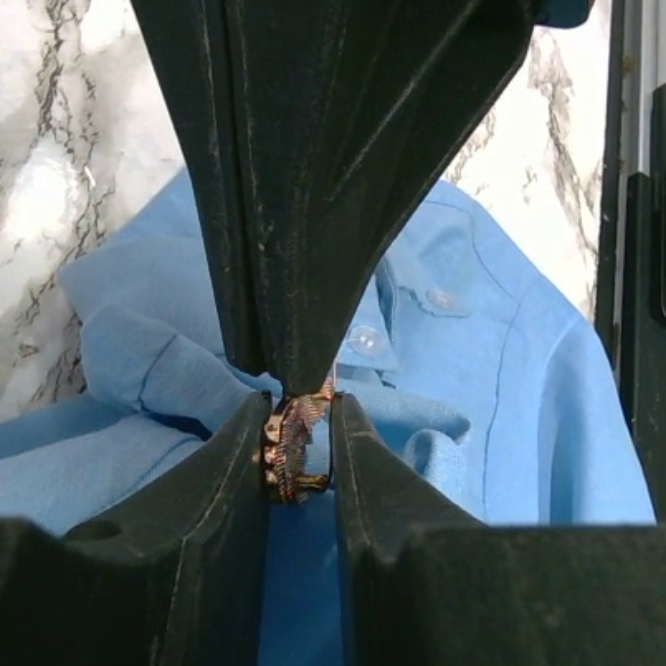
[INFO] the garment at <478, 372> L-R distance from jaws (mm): right: 79
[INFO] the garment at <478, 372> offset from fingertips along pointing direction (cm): 10.6
